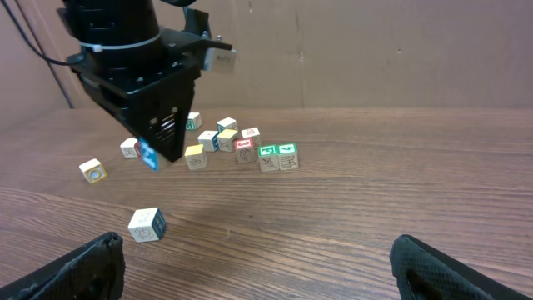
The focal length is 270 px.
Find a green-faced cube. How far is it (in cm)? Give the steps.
Location: (269, 159)
Edge pixels: (267, 146), (270, 170)
Apparent size = sqrt((270 - 267)^2 + (170 - 146)^2) = 24 px
Actual size ≈ 3.9 cm
Distance from the camera = focal length * actual size / apparent size = 270 * 3.9 / 24 = 43.9 cm
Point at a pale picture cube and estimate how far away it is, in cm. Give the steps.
Location: (146, 225)
Edge pixels: (128, 227), (165, 222)
Apparent size = sqrt((165 - 128)^2 + (227 - 222)^2) = 37 px
Actual size ≈ 4.4 cm
Distance from the camera = focal length * actual size / apparent size = 270 * 4.4 / 37 = 32.1 cm
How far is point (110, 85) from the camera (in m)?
0.194
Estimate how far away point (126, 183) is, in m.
0.465
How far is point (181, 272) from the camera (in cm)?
29.6
